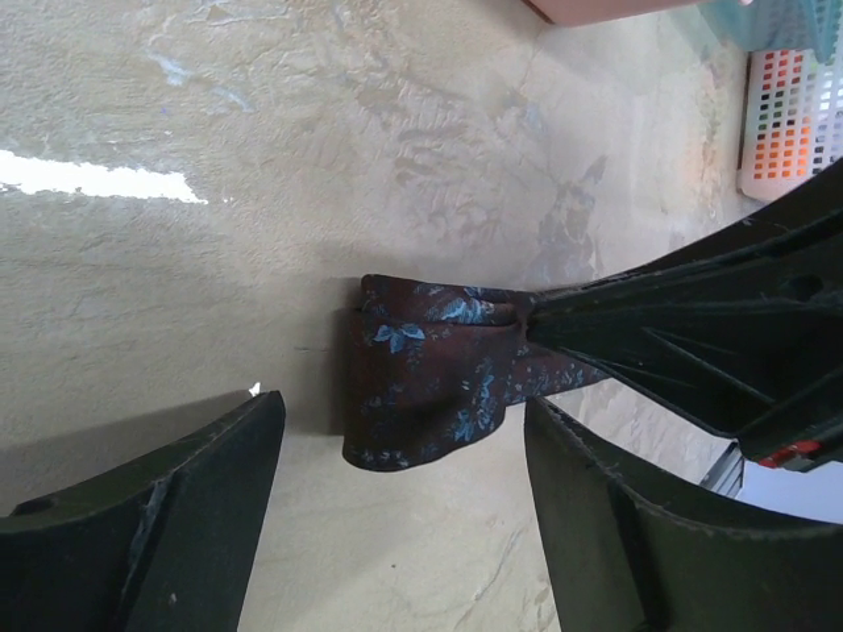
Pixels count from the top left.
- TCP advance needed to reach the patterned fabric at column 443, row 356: 1.4 centimetres
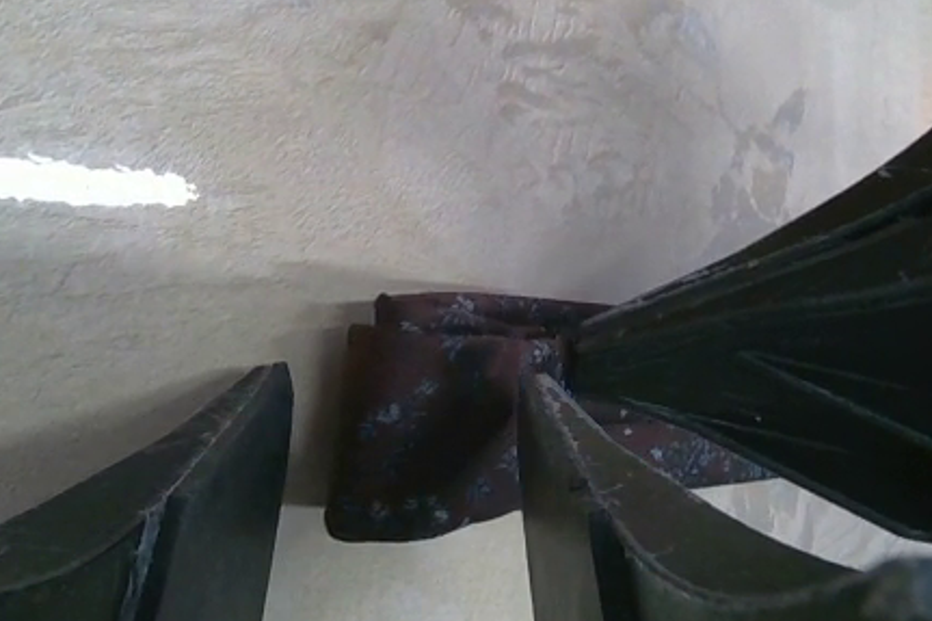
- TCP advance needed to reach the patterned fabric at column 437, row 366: 0.9 centimetres
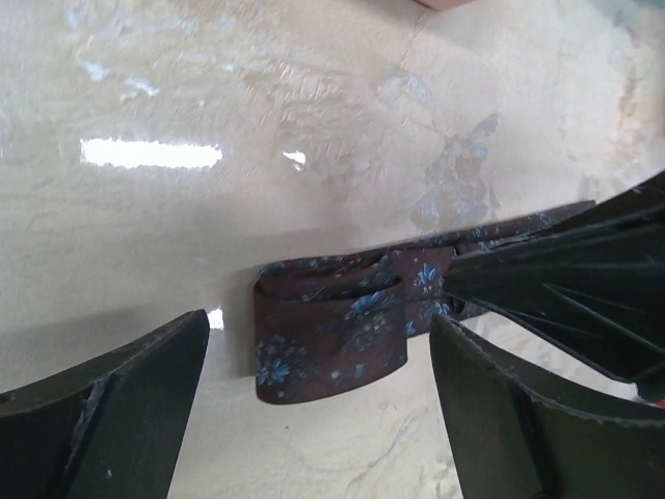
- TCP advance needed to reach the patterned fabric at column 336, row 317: 1.6 centimetres
